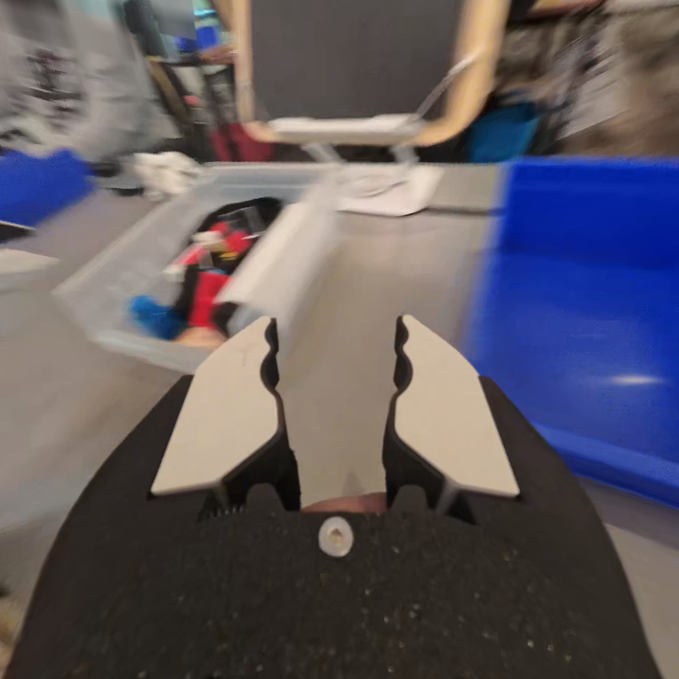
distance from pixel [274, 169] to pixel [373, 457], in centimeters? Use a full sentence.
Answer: The direct distance between pixel [274, 169] and pixel [373, 457] works out to 39.2 cm.
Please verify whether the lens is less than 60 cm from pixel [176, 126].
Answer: no
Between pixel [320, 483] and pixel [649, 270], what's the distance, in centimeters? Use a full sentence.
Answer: From pixel [320, 483] to pixel [649, 270] it is 41.8 cm.
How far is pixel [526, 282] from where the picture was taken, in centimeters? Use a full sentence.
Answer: Looking through the camera, pixel [526, 282] is about 33.3 cm away.
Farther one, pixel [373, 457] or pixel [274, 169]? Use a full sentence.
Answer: Between pixel [373, 457] and pixel [274, 169], the greater distance from the camera belongs to pixel [274, 169].
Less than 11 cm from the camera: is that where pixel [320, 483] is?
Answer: no
